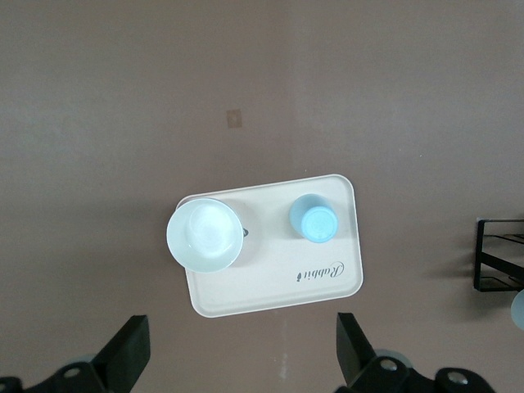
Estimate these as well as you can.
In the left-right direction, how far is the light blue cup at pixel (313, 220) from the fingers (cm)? 8.0 cm to the right
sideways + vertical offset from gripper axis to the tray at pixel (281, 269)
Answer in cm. 3.9 cm to the right, then 9.5 cm down
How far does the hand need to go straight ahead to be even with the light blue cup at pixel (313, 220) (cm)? 29.0 cm
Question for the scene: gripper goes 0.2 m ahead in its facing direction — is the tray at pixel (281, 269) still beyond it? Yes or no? Yes
